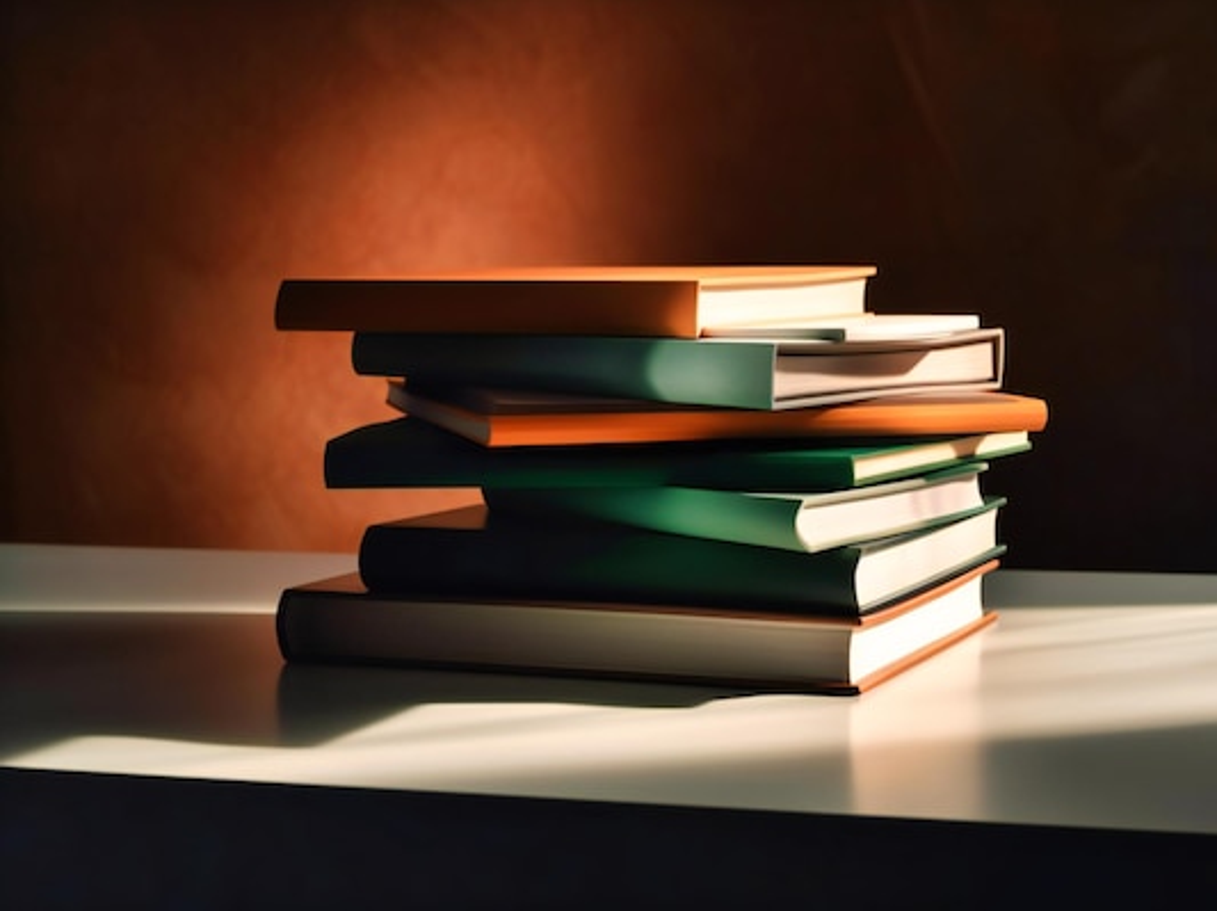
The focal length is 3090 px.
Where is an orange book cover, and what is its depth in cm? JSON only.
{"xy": [708, 421], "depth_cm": 116.2}
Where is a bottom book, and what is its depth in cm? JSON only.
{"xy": [629, 638], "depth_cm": 117.6}
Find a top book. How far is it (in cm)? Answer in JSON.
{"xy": [576, 297], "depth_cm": 116.8}
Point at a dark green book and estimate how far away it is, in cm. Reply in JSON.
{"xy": [638, 466], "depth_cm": 117.9}
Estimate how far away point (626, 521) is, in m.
1.190
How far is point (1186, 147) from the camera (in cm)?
153.7
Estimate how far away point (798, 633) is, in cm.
114.7
